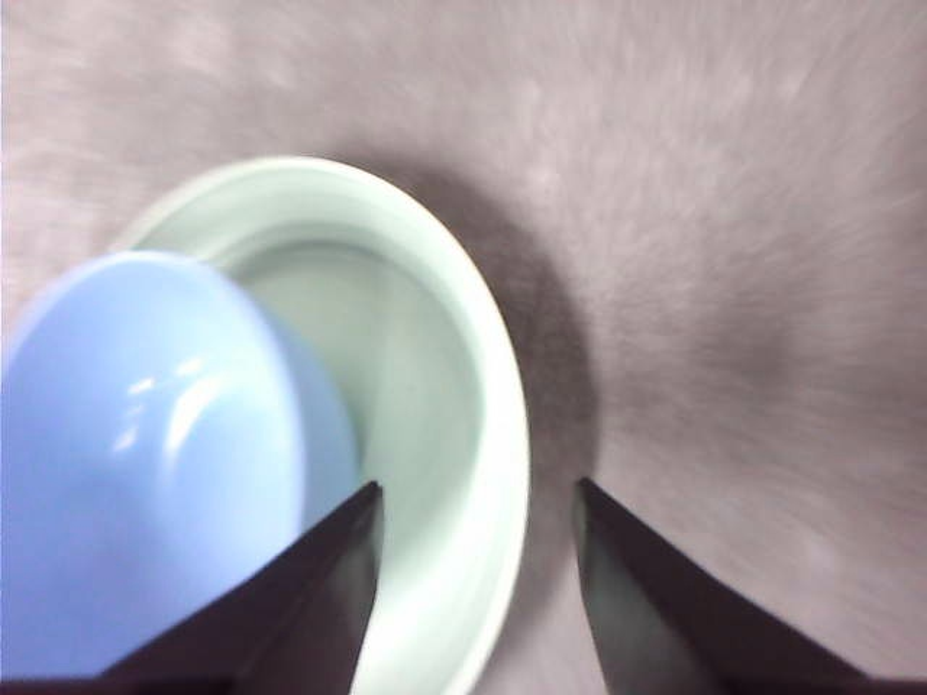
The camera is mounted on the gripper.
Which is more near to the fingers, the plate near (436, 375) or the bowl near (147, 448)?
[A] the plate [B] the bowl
[A]
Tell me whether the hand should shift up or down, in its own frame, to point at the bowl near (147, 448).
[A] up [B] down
[B]
